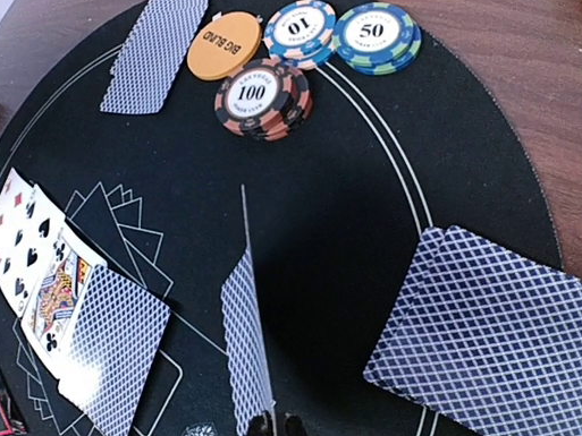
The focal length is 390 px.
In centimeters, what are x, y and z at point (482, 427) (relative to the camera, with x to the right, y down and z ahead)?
(6.7, 7.1, 10.8)

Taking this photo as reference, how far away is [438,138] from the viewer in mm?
147

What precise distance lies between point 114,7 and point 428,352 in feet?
1.18

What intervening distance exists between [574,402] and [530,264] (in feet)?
0.18

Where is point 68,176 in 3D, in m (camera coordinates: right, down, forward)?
(-0.153, -0.030, 0.235)

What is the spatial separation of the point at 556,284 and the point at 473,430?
0.06 metres

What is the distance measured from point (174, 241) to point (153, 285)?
0.03 metres

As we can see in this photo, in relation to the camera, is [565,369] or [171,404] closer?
[565,369]

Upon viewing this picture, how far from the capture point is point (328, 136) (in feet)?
0.55

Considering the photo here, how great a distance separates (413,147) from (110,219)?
16.6 cm

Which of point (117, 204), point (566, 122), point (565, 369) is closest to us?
point (565, 369)

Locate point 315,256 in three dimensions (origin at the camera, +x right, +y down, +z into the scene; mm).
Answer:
(10, 15, 154)

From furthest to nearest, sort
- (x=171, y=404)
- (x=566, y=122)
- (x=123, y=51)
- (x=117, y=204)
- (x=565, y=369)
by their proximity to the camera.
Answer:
(x=123, y=51), (x=117, y=204), (x=171, y=404), (x=566, y=122), (x=565, y=369)

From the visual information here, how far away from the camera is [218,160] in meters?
0.19

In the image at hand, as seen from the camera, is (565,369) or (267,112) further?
(267,112)

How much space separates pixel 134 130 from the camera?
21.8 centimetres

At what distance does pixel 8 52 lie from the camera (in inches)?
15.51

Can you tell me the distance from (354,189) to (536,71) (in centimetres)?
10.1

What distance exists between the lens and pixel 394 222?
0.15 meters

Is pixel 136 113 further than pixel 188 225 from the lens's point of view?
Yes

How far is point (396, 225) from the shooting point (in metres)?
0.14

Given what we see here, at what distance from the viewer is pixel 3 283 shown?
0.23m

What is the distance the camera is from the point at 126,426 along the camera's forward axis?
16.0 centimetres
